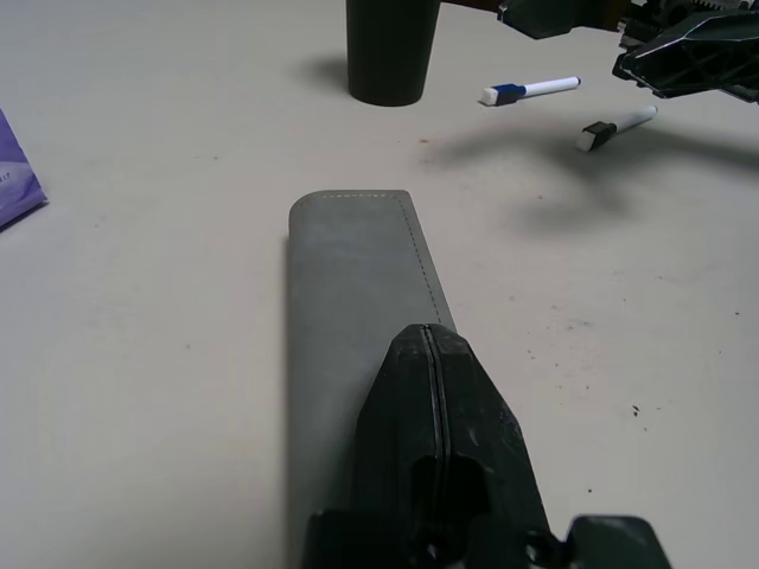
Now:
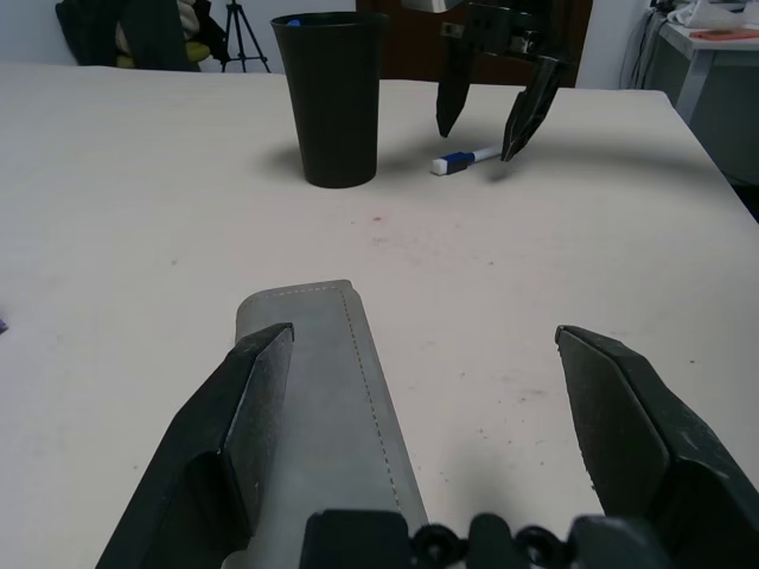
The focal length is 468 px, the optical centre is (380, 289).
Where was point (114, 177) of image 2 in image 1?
[147, 66]
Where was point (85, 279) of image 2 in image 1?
[125, 164]
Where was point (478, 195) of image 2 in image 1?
[528, 130]
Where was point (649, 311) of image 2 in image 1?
[696, 262]
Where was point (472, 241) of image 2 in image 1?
[521, 174]
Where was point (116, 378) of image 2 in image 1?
[164, 263]
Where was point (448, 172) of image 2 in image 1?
[498, 103]
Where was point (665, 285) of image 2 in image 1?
[714, 239]
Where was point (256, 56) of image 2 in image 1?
out of view
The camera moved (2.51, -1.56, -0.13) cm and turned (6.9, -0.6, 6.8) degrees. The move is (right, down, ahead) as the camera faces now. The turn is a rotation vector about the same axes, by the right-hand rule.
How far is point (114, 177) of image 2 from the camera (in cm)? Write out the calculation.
Match in image 1: (147, 66)
Lens distortion: small
With the camera's turn undone = (147, 66) rotated by (-6.9, 0.6, -6.8) degrees = (143, 159)
Shift in x = 143 - 114 = 29 px
Pixels from centre = 143 - 380 = -237 px
Depth = (focal length × move right - pixels from centre × move ahead) / shift = (468 × 2.51 - (-237) × (-0.13)) / 29 = (1174.68 - 30.81) / 29 = 1143.87 / 29 = 39.4 cm
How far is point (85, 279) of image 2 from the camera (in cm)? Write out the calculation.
Match in image 1: (125, 164)
Lens distortion: small
With the camera's turn undone = (125, 164) rotated by (-6.9, 0.6, -6.8) degrees = (127, 253)
Shift in x = 127 - 85 = 42 px
Pixels from centre = 127 - 380 = -253 px
Depth = (focal length × move right - pixels from centre × move ahead) / shift = (468 × 2.51 - (-253) × (-0.13)) / 42 = (1174.68 - 32.89) / 42 = 1141.79 / 42 = 27.2 cm
